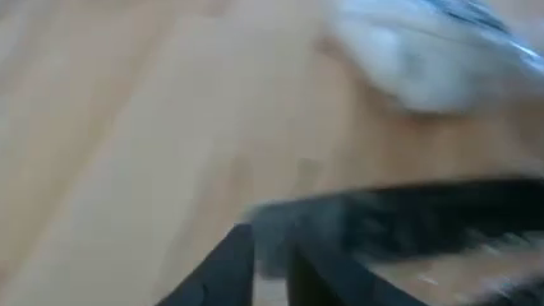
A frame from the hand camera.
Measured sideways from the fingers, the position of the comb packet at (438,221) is 2.6 inches right.
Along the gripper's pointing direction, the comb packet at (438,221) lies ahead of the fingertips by 1.6 inches.
